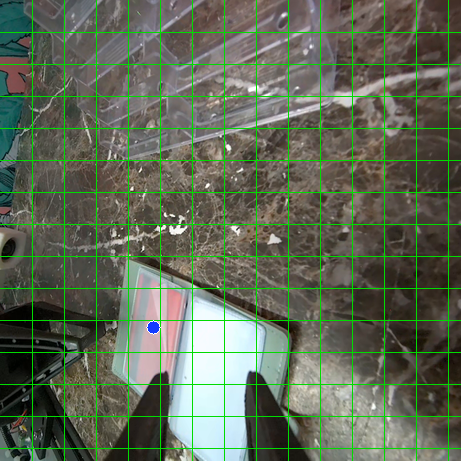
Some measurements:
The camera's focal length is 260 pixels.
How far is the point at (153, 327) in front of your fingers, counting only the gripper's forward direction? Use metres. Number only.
0.093
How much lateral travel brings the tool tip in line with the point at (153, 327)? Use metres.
left: 0.038
